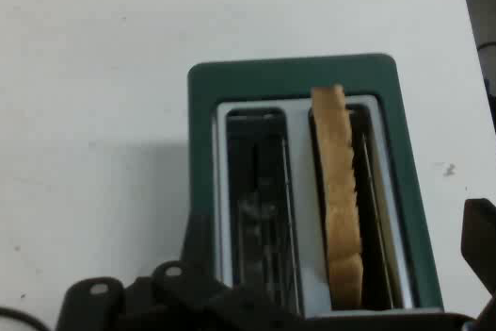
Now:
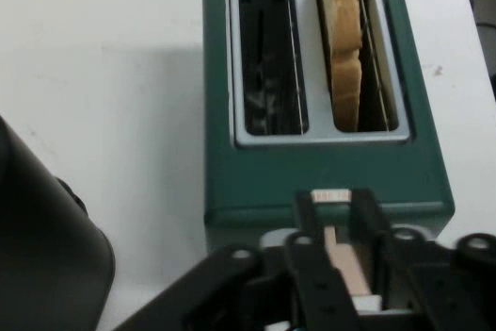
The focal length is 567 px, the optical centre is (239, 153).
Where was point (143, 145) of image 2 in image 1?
[132, 260]
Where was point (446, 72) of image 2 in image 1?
[458, 170]
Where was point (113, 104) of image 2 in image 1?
[100, 210]
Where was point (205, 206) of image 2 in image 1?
out of view
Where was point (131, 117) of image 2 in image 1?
[119, 226]
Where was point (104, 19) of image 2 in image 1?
[92, 109]
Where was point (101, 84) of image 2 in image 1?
[88, 186]
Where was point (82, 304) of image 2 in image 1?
out of view
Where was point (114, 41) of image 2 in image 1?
[102, 136]
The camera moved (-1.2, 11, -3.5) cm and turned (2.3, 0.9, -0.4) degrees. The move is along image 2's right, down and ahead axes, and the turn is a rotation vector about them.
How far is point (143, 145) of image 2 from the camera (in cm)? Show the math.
Same point in image 1: (132, 260)
Lens distortion: small
Corrected for the turn = (132, 260) rotated by (-2.3, -0.9, 0.4) degrees = (121, 283)
Disparity in y = 283 - 145 = 138 px
Pixels from centre = 283 - 153 = 130 px
Depth = (focal length × move down - pixels from centre × move ahead) / disparity = (567 × 11 - 130 × (-3.5)) / 138 = (6237 - (-455)) / 138 = 6692 / 138 = 48.5 cm
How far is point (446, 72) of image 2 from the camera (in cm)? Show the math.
Same point in image 1: (458, 170)
Lens distortion: small
Corrected for the turn = (458, 170) rotated by (-2.3, -0.9, 0.4) degrees = (448, 194)
Disparity in y = 194 - 72 = 122 px
Pixels from centre = 194 - 153 = 41 px
Depth = (focal length × move down - pixels from centre × move ahead) / disparity = (567 × 11 - 41 × (-3.5)) / 122 = (6237 - (-143.5)) / 122 = 6380.5 / 122 = 52.3 cm
